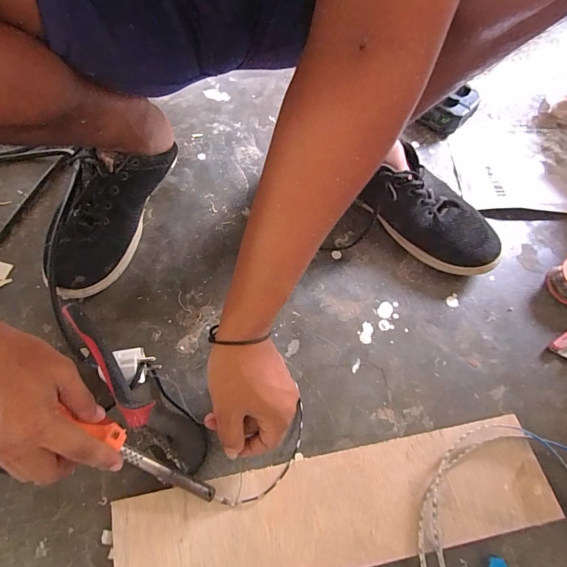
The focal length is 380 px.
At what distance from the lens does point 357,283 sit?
1.567 feet

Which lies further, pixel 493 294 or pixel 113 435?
pixel 493 294

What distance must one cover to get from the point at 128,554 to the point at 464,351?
399 mm

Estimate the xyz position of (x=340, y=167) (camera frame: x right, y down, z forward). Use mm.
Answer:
(36, -76, 259)

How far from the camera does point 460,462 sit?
377mm

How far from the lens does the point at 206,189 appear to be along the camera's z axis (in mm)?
519

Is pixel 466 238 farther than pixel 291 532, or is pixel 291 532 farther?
pixel 466 238

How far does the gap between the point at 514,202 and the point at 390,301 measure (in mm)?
240

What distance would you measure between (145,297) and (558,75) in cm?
77.8

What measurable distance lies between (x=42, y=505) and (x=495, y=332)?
513mm

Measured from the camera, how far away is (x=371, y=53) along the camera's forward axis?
0.230 meters

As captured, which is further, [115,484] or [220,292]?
[220,292]

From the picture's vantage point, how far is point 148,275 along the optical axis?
45.1 cm

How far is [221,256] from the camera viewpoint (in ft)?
1.556

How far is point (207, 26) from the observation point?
1.114ft

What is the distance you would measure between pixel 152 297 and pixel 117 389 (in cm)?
12.9

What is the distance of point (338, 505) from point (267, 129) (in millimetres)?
504

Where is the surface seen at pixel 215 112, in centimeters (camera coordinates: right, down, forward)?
(-11.0, -26.8, 59.7)

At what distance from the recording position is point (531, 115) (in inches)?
25.79

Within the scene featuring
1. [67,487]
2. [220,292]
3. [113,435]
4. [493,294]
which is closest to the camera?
[113,435]

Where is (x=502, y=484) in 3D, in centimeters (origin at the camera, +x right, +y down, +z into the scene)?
(20.2, 18.9, 37.2)

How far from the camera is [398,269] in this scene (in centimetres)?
49.6

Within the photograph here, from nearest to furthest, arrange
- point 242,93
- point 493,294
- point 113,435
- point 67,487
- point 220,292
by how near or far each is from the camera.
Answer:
point 113,435 → point 67,487 → point 220,292 → point 493,294 → point 242,93
